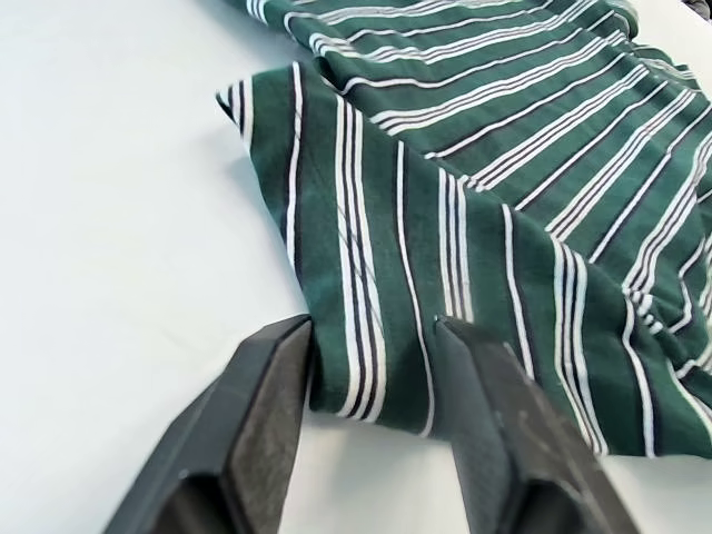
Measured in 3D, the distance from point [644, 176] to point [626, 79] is 12.5 cm.
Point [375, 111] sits 13.7 cm from the camera.
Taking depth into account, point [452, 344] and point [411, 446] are 3.5 cm apart.
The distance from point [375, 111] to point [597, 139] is 13.6 cm.
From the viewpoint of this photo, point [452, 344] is 8.1 cm away.
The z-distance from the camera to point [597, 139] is 18.8 cm.
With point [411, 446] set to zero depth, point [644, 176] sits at 8.3 cm.
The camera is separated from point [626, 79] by 24.5 cm.
